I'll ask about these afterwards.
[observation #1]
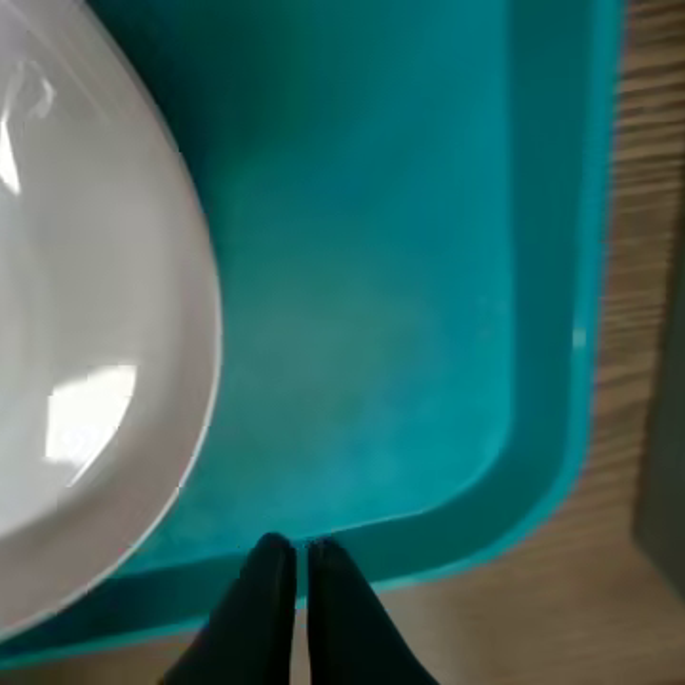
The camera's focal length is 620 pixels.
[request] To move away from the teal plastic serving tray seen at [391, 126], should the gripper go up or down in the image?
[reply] Down.
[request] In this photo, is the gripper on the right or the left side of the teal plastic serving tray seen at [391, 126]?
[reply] Left.
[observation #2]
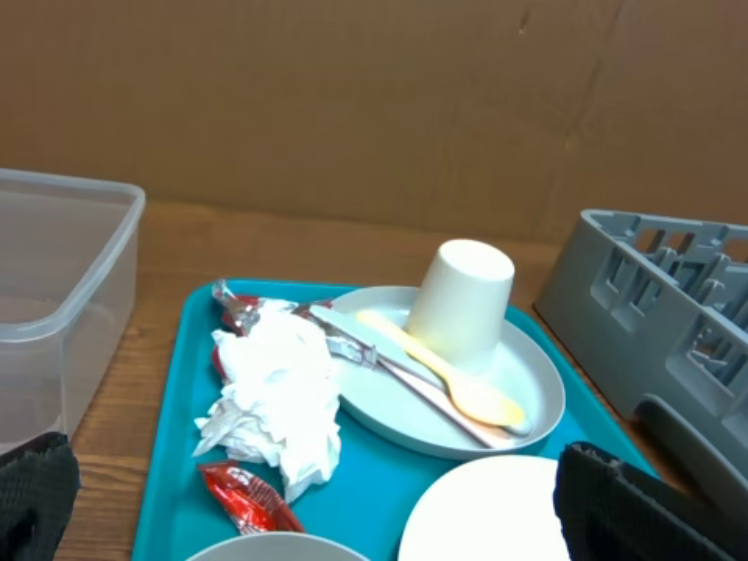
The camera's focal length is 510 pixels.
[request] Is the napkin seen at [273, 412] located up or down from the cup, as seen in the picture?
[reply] Down.
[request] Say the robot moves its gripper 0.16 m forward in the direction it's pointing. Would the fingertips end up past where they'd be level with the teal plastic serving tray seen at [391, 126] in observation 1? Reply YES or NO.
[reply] YES.
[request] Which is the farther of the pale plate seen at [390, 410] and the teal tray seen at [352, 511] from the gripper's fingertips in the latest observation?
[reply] The pale plate.
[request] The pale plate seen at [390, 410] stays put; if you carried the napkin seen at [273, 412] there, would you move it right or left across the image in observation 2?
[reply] Right.
